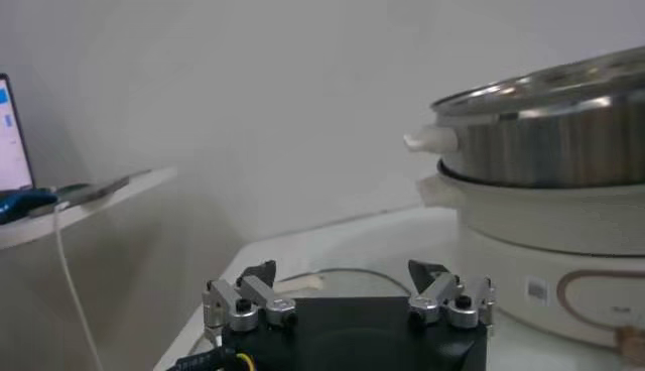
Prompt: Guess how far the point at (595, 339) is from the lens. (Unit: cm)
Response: 26.7

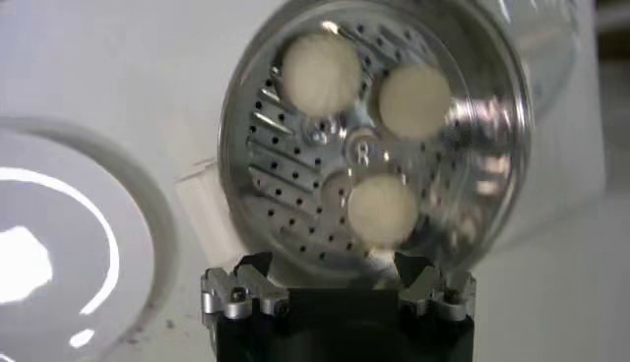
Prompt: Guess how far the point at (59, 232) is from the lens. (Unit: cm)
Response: 41.5

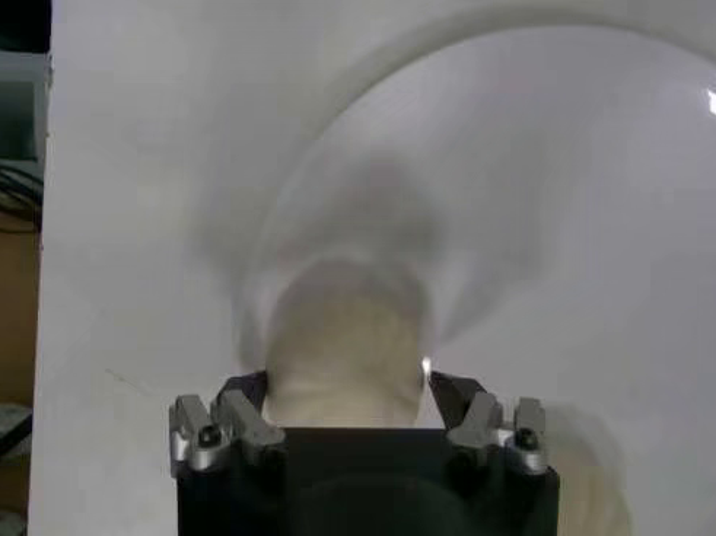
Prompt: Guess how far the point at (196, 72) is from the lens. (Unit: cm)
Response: 24.9

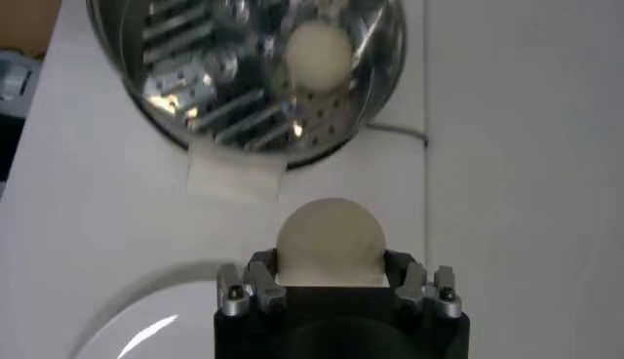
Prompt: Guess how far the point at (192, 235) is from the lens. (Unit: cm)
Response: 46.0

